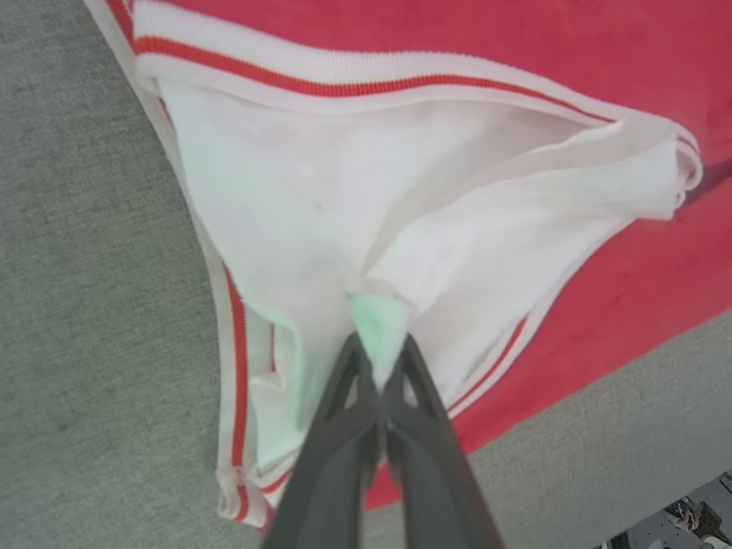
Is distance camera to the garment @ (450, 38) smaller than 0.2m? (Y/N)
Y
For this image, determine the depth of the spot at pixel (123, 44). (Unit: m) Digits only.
0.138
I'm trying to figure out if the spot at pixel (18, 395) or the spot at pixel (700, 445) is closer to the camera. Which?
spot at pixel (18, 395)
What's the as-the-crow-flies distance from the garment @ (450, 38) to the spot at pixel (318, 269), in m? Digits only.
0.080
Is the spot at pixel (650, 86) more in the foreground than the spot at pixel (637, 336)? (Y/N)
Y
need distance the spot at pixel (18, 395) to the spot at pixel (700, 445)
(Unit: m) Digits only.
0.311
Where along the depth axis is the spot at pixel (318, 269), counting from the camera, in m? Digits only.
0.131
